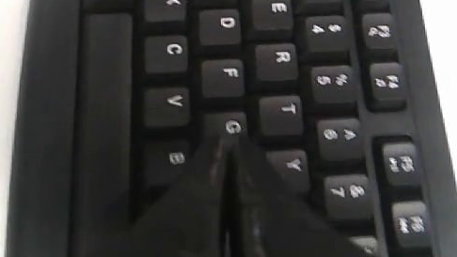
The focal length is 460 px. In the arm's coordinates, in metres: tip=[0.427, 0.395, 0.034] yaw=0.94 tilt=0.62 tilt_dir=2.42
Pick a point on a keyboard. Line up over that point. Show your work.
Keyboard: pixel (233, 18)
Spot straight below the gripper: (220, 193)
Error right in the picture ~ 0.004 m
Error up in the picture ~ 0.059 m
Picture right, in the arm's axes = (cos(yaw), sin(yaw)) = (cos(0.94), sin(0.94)) = (0.590, 0.808)
Picture up, in the arm's axes = (-sin(yaw), cos(yaw)) = (-0.808, 0.590)
Move = error right * picture right + error up * picture up = 0.004 * (0.590, 0.808) + 0.059 * (-0.808, 0.590) = (-0.045, 0.038) m
Target = tip + move = (0.427, 0.395) + (-0.045, 0.038) = (0.382, 0.433) m
Length of the move = sqrt((-0.045)**2 + 0.038**2) = 0.059 m
Already lined up (within 0.02 m)? 0.059 >= 0.02, so no
